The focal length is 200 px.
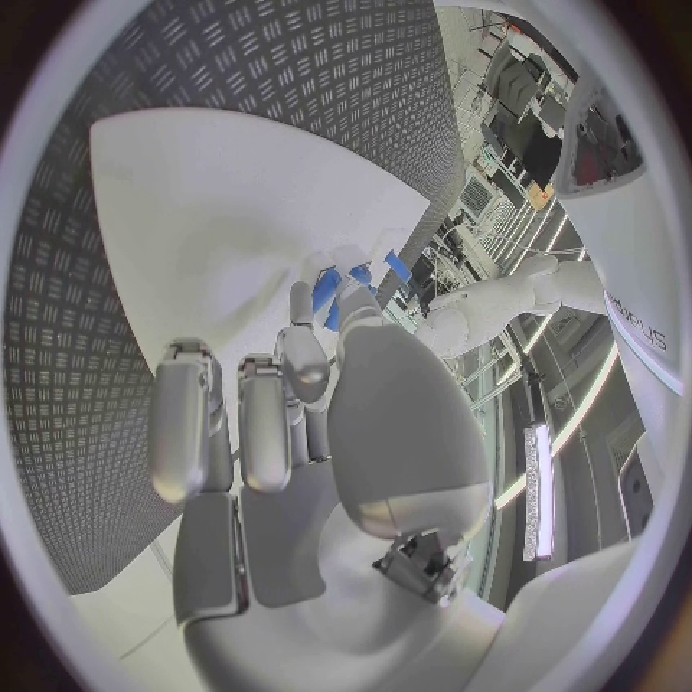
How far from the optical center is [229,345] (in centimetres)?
12.6

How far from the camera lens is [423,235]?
416mm

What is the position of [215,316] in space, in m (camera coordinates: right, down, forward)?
(-0.072, -0.013, 0.099)

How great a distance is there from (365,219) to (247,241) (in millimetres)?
115

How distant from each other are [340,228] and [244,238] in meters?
0.082

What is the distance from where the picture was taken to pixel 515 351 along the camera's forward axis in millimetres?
956

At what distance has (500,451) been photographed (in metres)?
1.618

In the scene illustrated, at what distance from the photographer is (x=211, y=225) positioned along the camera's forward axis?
6.6 centimetres

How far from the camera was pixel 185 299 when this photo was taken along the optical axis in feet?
0.249

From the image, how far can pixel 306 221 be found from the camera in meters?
0.110

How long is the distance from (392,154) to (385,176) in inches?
0.67

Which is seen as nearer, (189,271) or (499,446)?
(189,271)

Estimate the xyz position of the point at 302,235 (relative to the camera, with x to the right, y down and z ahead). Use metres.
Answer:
(-0.024, -0.056, 0.116)

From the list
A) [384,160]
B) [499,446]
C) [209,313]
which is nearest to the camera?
[209,313]

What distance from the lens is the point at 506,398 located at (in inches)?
76.54

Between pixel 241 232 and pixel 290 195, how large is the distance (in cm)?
3.0

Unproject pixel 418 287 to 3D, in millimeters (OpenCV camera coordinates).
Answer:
(700, -406, 1612)

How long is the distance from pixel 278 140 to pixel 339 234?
87mm

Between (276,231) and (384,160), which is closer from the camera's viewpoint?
(276,231)

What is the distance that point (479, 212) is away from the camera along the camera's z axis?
5.802 ft

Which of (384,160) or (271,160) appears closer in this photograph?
(271,160)

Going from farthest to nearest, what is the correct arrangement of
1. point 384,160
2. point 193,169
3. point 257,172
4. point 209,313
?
point 384,160 > point 209,313 > point 257,172 > point 193,169
